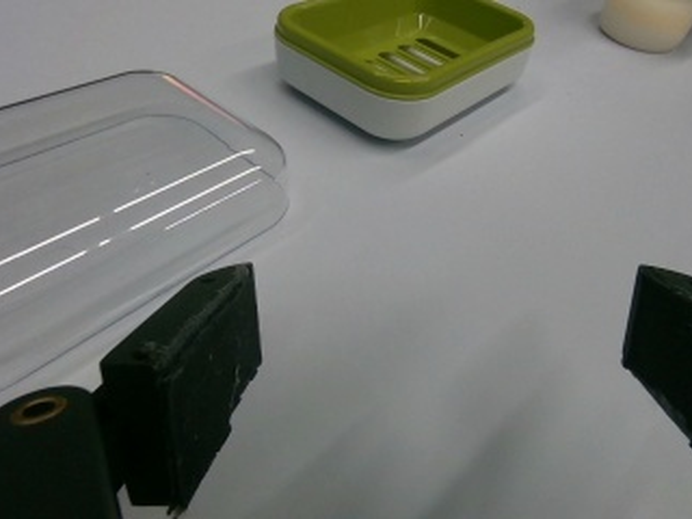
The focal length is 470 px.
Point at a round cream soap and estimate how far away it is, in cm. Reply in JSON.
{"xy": [649, 24], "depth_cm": 34.3}
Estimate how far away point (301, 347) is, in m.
0.158
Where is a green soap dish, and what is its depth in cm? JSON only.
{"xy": [403, 59], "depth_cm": 27.5}
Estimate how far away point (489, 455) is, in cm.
14.3
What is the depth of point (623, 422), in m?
0.156
